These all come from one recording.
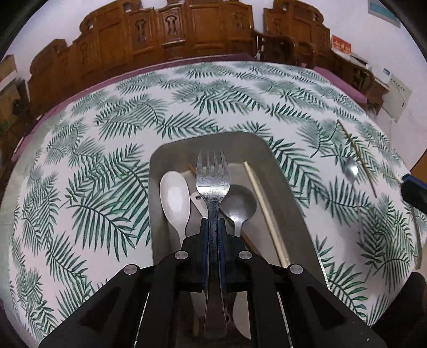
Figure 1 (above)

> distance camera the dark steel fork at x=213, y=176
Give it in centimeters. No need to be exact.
14 cm
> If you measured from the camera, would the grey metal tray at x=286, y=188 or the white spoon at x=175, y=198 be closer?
The grey metal tray
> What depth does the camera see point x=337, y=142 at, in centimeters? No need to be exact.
25 cm
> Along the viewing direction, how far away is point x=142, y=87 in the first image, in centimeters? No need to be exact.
39 cm
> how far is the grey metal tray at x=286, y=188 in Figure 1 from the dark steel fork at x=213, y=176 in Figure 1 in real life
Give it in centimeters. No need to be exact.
7 cm
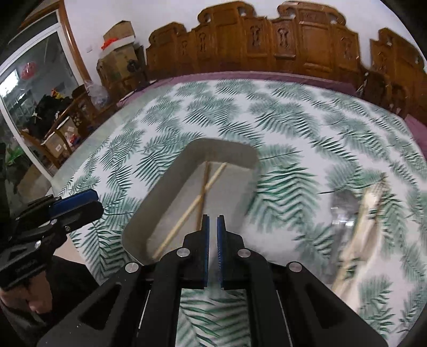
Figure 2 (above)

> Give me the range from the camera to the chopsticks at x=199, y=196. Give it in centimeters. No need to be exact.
26 cm
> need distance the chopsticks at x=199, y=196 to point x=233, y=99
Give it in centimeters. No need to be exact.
37 cm
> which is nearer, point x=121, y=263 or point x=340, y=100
Point x=121, y=263
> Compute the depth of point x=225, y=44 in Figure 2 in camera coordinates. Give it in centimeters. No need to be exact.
102 cm
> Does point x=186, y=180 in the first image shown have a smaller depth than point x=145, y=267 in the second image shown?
No
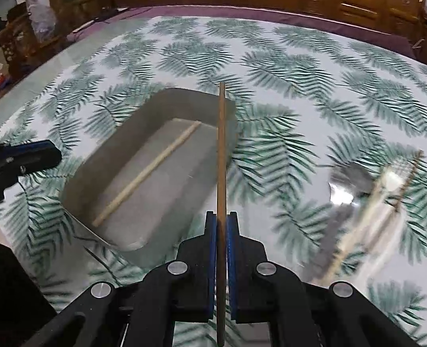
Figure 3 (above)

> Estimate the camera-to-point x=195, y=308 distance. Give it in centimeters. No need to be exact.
7 cm
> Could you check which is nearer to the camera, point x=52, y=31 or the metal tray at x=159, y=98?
The metal tray at x=159, y=98
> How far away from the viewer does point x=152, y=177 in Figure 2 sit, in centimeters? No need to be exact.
32 cm
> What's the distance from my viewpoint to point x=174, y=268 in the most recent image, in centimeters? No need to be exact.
8 cm
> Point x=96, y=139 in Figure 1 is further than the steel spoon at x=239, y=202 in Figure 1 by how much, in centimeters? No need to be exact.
9 cm
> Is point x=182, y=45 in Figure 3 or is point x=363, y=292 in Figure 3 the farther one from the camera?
Point x=182, y=45 in Figure 3
